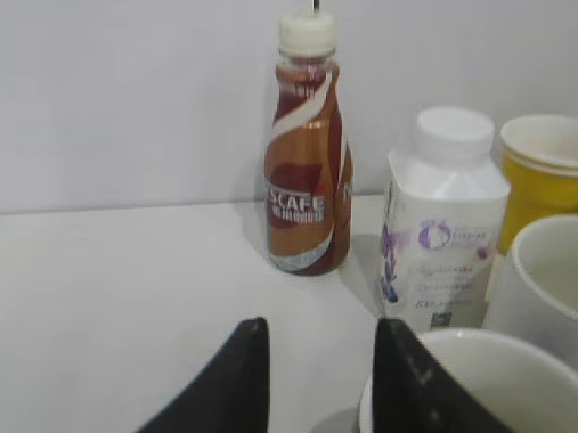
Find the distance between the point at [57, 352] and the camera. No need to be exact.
approx. 0.31 m
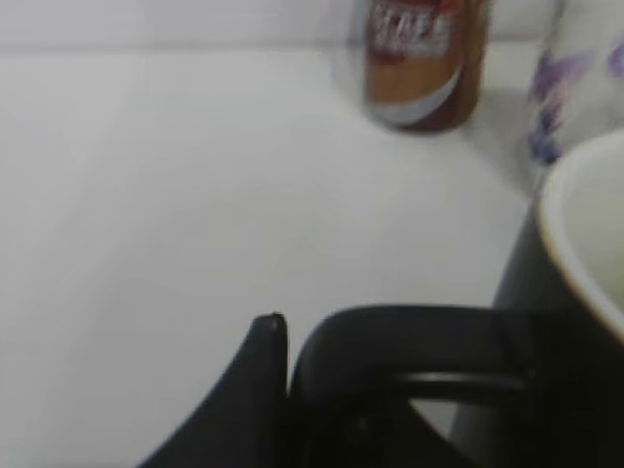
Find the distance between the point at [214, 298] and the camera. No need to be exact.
approx. 0.22 m
